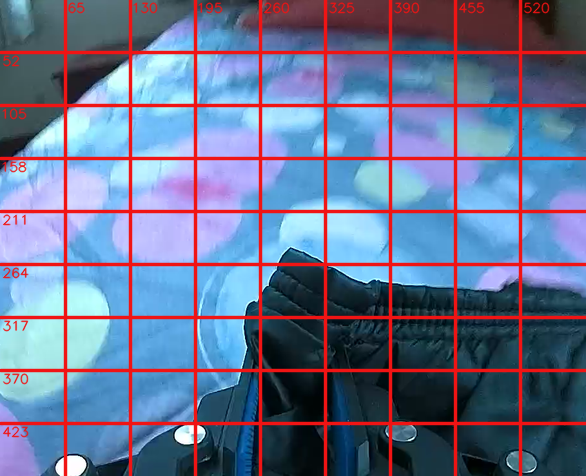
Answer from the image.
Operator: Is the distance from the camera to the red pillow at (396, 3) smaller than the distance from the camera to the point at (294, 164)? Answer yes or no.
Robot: No.
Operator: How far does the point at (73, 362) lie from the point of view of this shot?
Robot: Approx. 20.6 centimeters.
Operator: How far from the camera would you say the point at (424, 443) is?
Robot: Approx. 6.7 centimeters.
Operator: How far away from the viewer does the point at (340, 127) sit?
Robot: Approx. 45.1 centimeters.
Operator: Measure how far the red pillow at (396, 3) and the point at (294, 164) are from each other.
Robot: Approx. 90.9 centimeters.
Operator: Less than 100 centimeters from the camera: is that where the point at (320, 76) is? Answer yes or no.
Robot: Yes.
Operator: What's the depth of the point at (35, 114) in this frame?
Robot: Approx. 168.2 centimeters.
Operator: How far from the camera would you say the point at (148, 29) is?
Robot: Approx. 142.6 centimeters.
